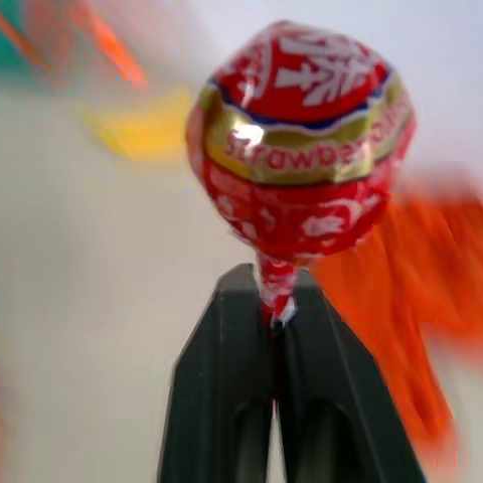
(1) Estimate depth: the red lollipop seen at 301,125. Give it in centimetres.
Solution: Approx. 5.7 cm.
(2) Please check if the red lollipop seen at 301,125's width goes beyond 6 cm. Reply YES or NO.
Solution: NO.
